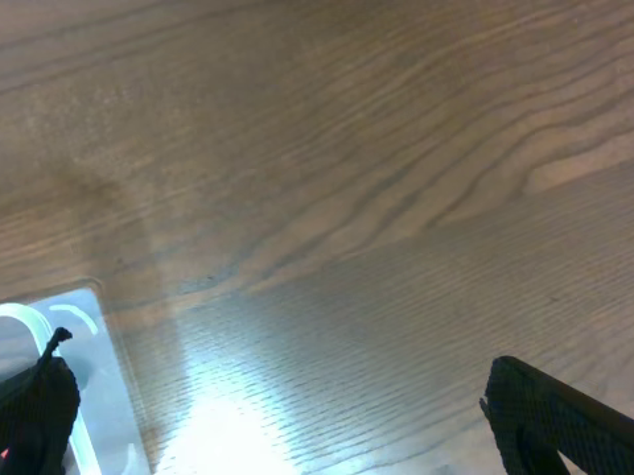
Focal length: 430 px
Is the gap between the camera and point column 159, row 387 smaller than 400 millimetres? Yes
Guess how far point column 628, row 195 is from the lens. Approximately 34.1 centimetres.
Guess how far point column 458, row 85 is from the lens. 32.1 centimetres or so.
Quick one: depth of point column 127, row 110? Somewhere near 29.8 centimetres.
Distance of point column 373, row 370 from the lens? Point column 373, row 370 sits about 33.2 centimetres away.
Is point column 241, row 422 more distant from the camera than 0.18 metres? Yes
